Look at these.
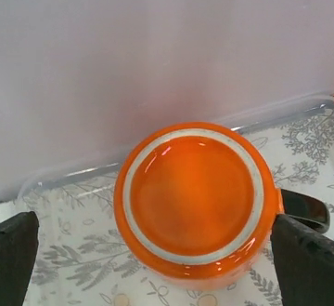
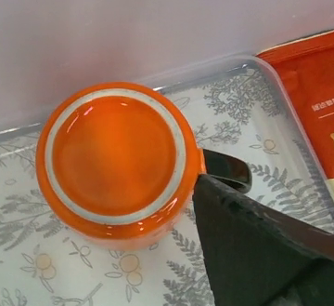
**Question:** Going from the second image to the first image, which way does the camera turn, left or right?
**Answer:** left

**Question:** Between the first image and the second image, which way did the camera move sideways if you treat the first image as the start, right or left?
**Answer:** right

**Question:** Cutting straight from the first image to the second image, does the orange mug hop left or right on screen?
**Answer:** left

